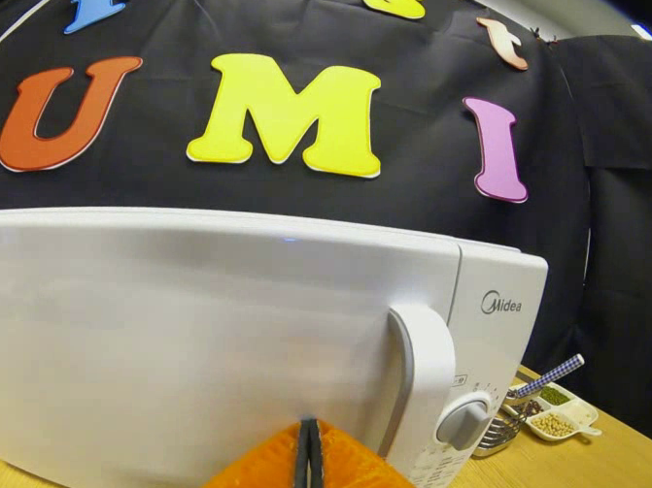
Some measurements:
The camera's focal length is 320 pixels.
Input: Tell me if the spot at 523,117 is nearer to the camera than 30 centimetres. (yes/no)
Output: no
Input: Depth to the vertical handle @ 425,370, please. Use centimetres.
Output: roughly 10.1 centimetres
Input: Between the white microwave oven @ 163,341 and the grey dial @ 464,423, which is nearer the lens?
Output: the white microwave oven
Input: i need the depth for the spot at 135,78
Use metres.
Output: roughly 0.442 metres
